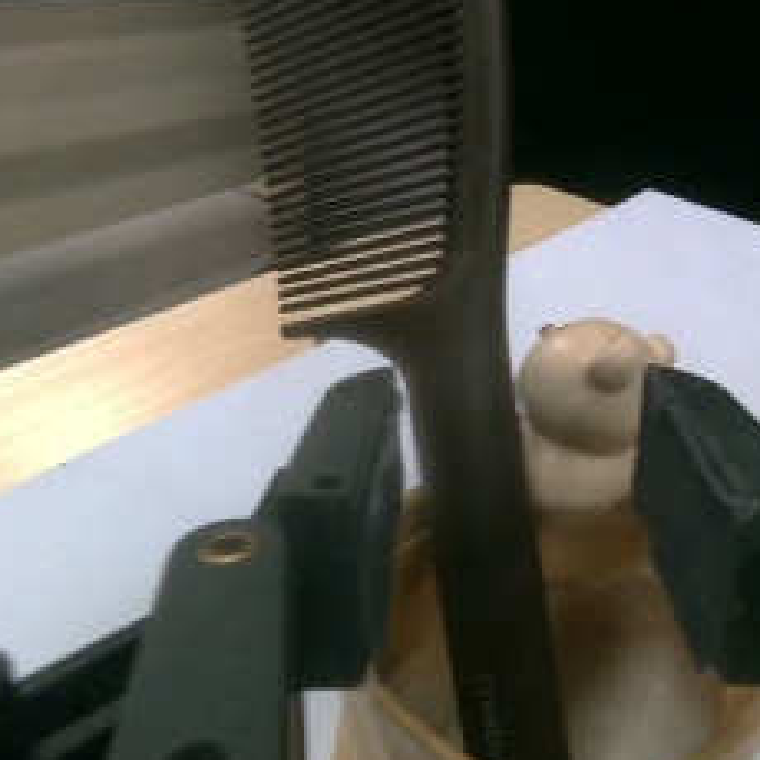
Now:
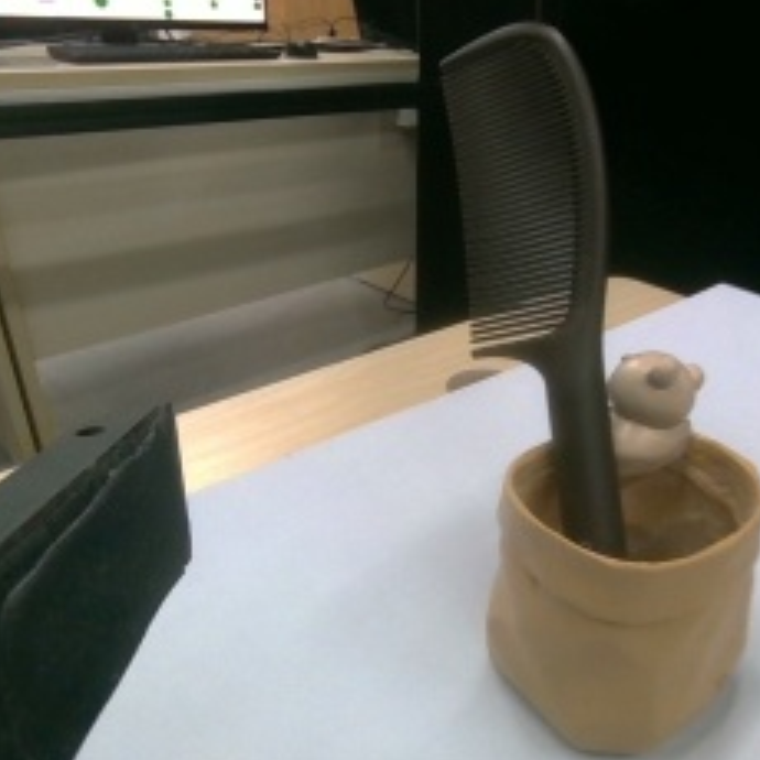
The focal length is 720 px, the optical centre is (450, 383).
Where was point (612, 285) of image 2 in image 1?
[516, 198]
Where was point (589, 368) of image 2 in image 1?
[483, 361]
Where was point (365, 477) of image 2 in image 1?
[177, 490]
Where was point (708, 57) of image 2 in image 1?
out of view
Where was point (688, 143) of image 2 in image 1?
[603, 26]
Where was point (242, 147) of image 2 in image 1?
[89, 35]
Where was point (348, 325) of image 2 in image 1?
[238, 243]
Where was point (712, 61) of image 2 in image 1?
out of view
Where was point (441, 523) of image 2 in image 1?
hidden
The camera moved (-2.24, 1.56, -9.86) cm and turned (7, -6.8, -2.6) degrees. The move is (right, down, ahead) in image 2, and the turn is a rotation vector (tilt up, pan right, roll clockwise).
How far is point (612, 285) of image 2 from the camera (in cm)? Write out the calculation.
Same point in image 1: (516, 198)
Lens distortion: small
Corrected for the turn = (516, 198) rotated by (-7, 6.8, 2.6) degrees = (607, 292)
Disparity in y = 292 − 285 = 7 px, too small to triangulate
Depth ≈ 62.0 cm
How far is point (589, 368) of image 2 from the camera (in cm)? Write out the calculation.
Same point in image 1: (483, 361)
Lens distortion: small
Corrected for the turn = (483, 361) rotated by (-7, 6.8, 2.6) degrees = (569, 453)
Disparity in y = 453 − 368 = 85 px
Pixels from centre = 453 − 383 = 70 px
Depth = (focal length × move down − pixels from centre × move ahead) ÷ disparity = (720 × 1.56 − 70 × (-9.86)) ÷ 85 = (1123.2 − (-690.2)) ÷ 85 = 1813.4 ÷ 85 = 21.3 cm
